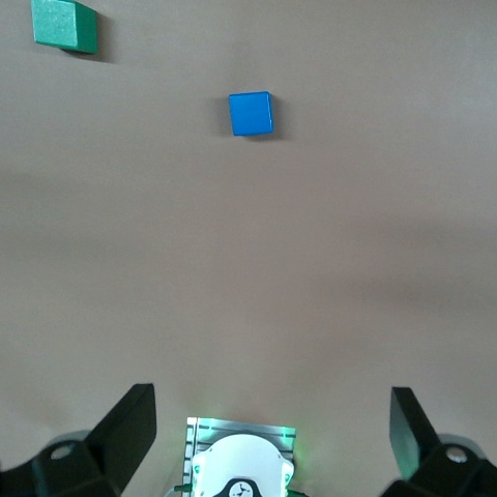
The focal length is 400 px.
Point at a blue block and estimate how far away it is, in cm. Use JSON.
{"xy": [252, 116], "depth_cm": 49.6}
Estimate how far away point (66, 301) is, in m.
0.621
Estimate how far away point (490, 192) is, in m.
0.588
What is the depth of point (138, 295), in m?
0.621
